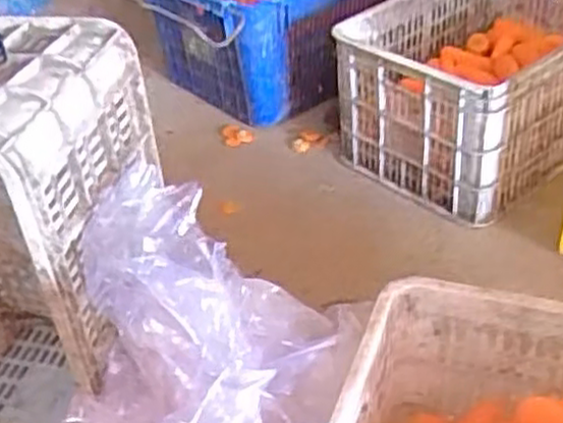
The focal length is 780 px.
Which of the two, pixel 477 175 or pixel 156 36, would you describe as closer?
pixel 477 175

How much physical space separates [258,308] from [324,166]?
0.728m

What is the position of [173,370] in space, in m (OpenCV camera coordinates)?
(-0.111, 0.163, 0.791)

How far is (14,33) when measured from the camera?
2.904 feet

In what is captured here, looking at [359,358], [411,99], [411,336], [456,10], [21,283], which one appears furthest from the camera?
[456,10]

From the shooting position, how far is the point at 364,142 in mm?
1416

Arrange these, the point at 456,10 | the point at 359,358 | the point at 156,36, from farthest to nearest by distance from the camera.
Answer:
the point at 156,36, the point at 456,10, the point at 359,358

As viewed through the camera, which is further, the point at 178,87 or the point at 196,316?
the point at 178,87

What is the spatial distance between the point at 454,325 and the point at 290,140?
80.9cm

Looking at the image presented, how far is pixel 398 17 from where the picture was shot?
143.5 cm

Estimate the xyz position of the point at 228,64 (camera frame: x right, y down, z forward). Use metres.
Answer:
(-0.106, -0.293, 1.556)

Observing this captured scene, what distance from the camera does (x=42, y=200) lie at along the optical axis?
28.24 inches

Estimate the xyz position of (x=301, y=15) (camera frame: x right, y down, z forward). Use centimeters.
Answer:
(3.7, -36.2, 144.7)

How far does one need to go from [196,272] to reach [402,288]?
0.215 metres

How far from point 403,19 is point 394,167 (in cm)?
28.0

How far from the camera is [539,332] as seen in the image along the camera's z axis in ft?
2.615

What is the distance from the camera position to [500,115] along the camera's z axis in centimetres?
119.4

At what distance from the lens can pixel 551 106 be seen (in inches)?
50.12

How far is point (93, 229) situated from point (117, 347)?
142 mm

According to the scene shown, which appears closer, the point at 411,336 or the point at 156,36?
the point at 411,336

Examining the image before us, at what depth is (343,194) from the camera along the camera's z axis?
1496 mm

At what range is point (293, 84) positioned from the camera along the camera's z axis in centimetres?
158.6

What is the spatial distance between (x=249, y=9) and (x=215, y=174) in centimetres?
34.6
